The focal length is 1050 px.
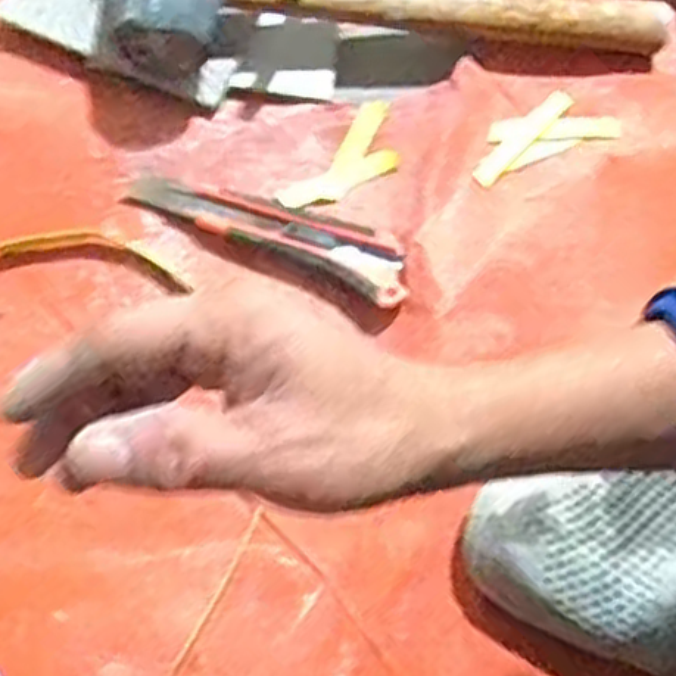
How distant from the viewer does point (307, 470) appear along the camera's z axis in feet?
1.031

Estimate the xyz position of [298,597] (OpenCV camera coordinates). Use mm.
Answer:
(-21, 137, 569)

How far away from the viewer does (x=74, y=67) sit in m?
0.626

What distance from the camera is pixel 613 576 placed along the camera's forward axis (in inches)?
21.46

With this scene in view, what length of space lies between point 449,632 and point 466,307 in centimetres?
17.5

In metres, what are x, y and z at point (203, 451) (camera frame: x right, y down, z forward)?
(-0.039, 0.033, 0.305)

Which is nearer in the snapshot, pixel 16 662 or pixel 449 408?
pixel 449 408

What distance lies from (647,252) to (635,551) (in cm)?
18.1

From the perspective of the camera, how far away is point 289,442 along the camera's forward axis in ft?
1.026

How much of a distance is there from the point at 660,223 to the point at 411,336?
169 millimetres

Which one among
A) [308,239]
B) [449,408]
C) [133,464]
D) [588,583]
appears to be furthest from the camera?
[308,239]

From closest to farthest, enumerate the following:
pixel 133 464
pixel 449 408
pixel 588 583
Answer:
pixel 133 464, pixel 449 408, pixel 588 583

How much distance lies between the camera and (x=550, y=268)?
2.029 feet

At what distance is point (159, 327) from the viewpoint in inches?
12.29

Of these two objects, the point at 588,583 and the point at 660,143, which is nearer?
the point at 588,583

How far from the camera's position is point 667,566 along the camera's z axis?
542mm

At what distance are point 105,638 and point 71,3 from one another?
0.362 meters

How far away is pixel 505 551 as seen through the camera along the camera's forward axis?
0.547 m

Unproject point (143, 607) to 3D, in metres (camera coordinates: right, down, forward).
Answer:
(-0.103, 0.142, 0.563)

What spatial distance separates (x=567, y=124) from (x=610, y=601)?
0.911ft

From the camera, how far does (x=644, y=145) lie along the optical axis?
25.44 inches

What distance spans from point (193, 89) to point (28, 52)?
0.363 feet

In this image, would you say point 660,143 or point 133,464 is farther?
point 660,143
